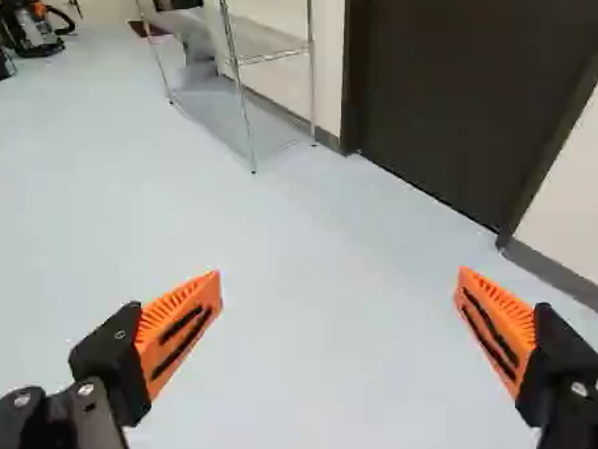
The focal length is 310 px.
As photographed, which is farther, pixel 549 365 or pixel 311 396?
pixel 311 396

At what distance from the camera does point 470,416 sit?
2.694 ft

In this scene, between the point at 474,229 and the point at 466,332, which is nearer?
the point at 466,332

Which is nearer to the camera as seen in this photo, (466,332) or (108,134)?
(466,332)

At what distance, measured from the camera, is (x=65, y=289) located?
118.6cm

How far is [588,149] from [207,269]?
1.296 m

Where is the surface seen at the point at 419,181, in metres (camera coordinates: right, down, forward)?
(0.586, -0.212, 1.475)

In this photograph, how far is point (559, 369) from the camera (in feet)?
0.343

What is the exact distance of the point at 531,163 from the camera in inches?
40.16

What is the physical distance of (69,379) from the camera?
0.967 meters

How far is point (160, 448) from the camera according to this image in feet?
2.733

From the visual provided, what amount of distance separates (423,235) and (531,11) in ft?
2.748

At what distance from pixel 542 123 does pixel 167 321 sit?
1.216 m

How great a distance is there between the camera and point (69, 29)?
3.637 metres

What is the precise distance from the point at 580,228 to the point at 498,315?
114.8 cm

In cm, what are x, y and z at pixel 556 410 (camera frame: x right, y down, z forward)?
(8.1, 5.9, 9.4)

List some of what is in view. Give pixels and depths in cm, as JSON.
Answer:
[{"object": "vacuum cleaner", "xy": [32, 25], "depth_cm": 294.4}]

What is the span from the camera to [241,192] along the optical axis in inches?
60.22
